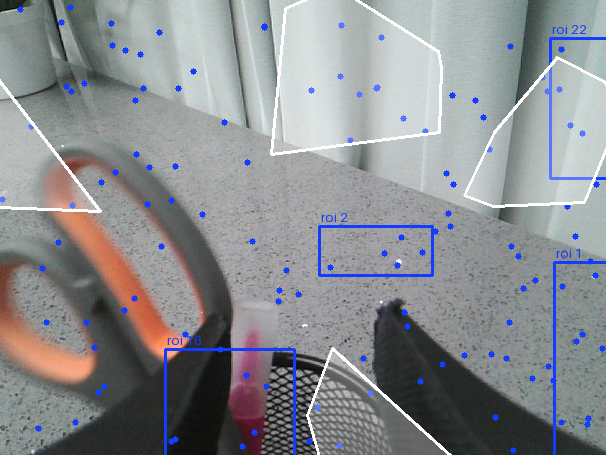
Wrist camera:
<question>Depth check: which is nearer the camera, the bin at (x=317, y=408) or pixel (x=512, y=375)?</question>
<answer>bin at (x=317, y=408)</answer>
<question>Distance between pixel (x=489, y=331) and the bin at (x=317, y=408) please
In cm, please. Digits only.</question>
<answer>17.0</answer>
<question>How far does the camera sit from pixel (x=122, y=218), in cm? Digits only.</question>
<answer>43.6</answer>
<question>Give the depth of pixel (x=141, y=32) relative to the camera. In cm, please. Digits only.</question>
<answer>66.5</answer>
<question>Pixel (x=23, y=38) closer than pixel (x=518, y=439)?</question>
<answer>No</answer>
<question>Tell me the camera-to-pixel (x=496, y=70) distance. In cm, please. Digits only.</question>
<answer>34.7</answer>
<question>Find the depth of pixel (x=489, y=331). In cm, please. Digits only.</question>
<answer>29.2</answer>
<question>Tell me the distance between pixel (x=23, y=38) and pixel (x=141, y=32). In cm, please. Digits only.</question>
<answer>17.6</answer>
